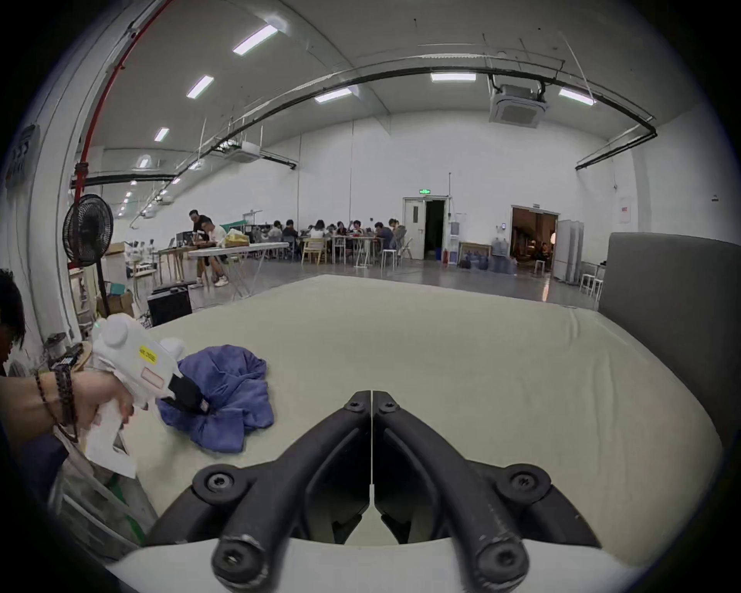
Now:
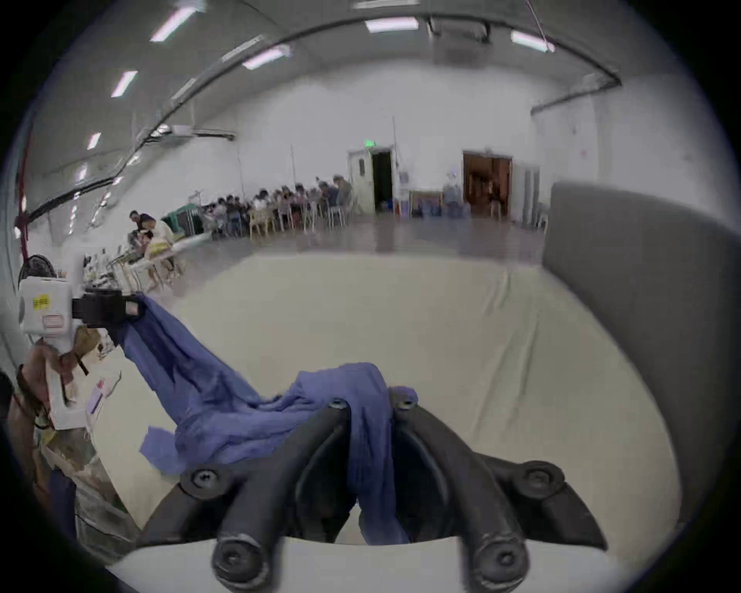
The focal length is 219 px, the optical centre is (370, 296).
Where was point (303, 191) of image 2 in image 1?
[359, 228]
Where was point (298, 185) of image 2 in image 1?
[355, 221]
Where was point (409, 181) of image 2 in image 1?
[460, 232]
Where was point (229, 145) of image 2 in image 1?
[290, 173]
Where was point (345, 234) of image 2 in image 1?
[395, 275]
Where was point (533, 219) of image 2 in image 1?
[576, 276]
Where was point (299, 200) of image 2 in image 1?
[354, 235]
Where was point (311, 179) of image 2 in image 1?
[366, 219]
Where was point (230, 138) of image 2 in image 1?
[292, 167]
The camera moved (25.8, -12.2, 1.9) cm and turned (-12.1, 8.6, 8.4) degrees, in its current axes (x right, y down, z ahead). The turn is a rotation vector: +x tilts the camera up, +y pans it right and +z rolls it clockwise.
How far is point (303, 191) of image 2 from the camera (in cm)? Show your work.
Match in image 1: (359, 228)
Lens distortion: too large to triangulate
Estimated depth ~ 541.8 cm
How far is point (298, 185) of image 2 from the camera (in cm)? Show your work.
Match in image 1: (355, 221)
Lens distortion: too large to triangulate
Estimated depth ~ 544.0 cm
